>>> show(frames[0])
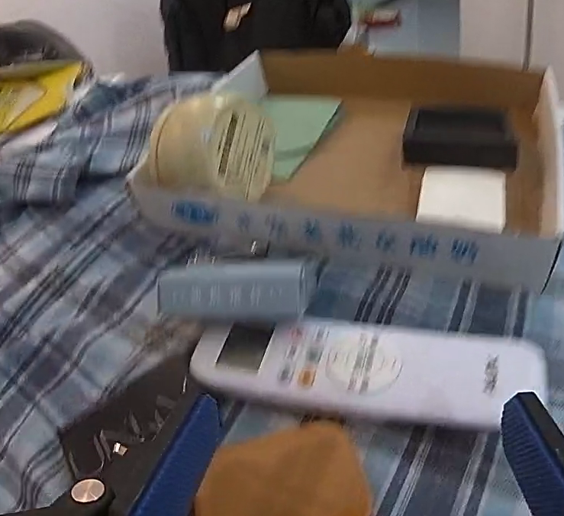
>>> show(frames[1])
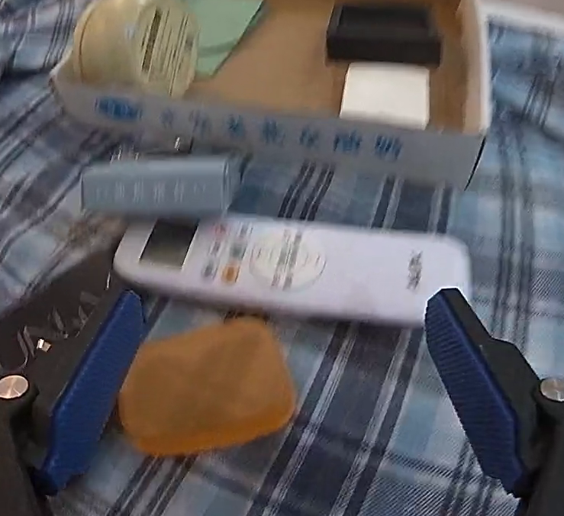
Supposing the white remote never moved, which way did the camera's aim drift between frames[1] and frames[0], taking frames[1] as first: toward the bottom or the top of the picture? the top
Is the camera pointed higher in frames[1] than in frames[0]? no
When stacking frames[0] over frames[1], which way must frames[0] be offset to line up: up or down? up
